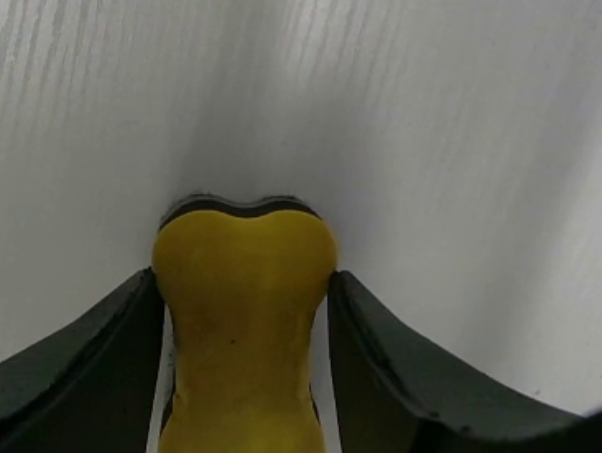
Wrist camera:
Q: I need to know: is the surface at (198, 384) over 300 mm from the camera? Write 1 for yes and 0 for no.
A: 0
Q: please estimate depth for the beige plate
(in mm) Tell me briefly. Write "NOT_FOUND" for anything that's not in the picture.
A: NOT_FOUND
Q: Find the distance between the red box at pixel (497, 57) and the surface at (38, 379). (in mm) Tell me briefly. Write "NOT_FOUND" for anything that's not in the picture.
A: NOT_FOUND
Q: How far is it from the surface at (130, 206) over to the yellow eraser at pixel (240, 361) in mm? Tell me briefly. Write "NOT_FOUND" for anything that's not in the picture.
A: Straight-line distance, the surface at (130, 206) to the yellow eraser at pixel (240, 361): 44 mm.
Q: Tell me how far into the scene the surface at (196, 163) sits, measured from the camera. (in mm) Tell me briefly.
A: From where the picture was taken, the surface at (196, 163) is about 150 mm away.
